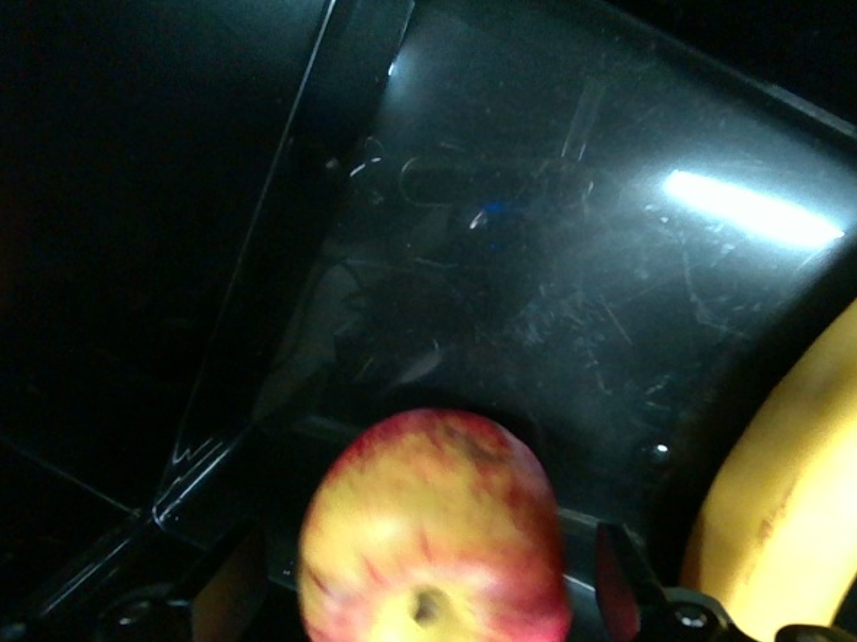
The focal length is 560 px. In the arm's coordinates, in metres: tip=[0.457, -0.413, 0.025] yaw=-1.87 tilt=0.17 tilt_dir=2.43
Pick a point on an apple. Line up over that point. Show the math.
Apple: at (431, 548)
Going straight down, the gripper lands at: (430, 553)
Gap right in the image ≈ 0.004 m
Gap up in the image ≈ 0.020 m
Image right, in the arm's axes = (cos(yaw), sin(yaw)) = (cos(-1.87), sin(-1.87)) = (-0.295, -0.956)
Image up, in the arm's axes = (-sin(yaw), cos(yaw)) = (0.956, -0.295)
Move = gap right × image right + gap up × image up = 0.004 × (-0.295, -0.956) + 0.020 × (0.956, -0.295) = (0.018, -0.010) m
New position = tip + move = (0.457, -0.413) + (0.018, -0.010) = (0.475, -0.423) m
Distance to move = √(0.018² + (-0.010)²) = 0.021 m
Lined up before moving (within 0.02 m)? 0.021 ≥ 0.02, so no
